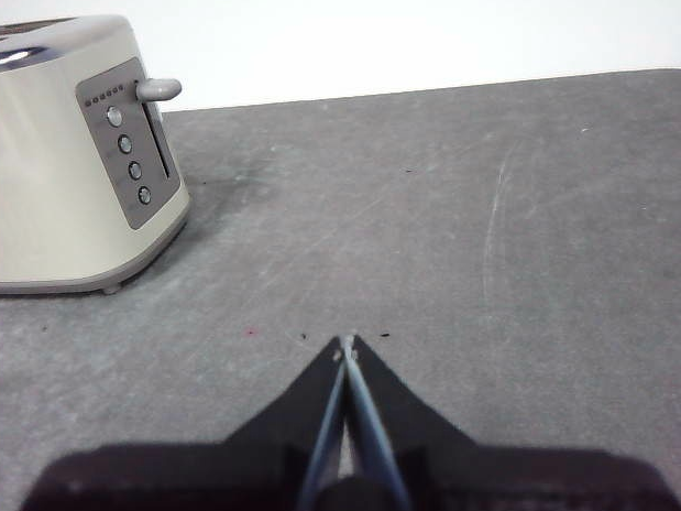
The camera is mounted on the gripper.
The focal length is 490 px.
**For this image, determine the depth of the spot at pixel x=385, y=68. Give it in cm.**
around 73.4 centimeters

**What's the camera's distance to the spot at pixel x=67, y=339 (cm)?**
around 34.8 centimeters

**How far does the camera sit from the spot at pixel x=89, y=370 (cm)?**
around 31.9 centimeters

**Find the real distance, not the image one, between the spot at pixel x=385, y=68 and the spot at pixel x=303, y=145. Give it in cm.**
around 22.0 centimeters

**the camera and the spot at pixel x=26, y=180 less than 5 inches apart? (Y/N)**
N

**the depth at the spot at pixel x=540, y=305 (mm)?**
around 312 millimeters

